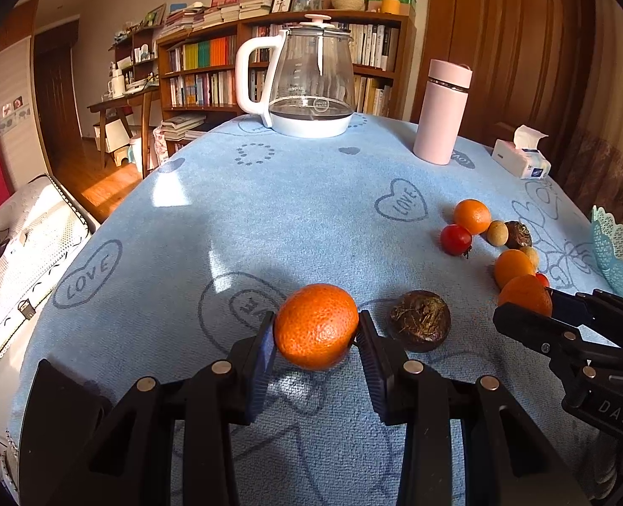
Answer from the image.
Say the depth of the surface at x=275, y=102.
35.7cm
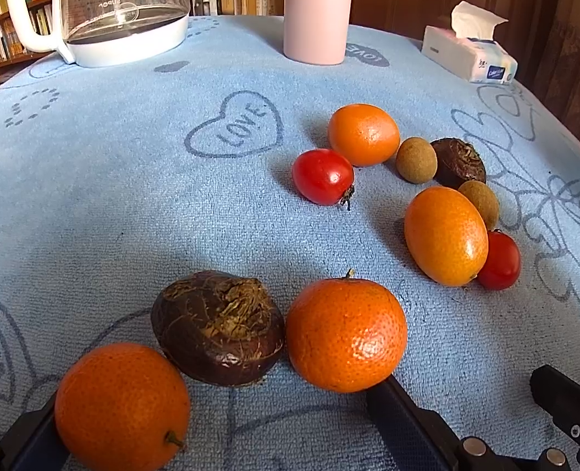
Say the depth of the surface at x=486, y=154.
23.4cm
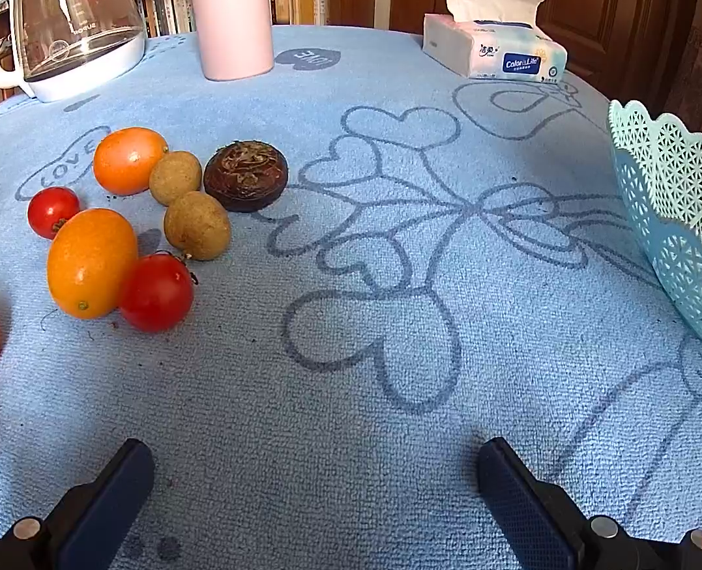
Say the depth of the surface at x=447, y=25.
32.3cm
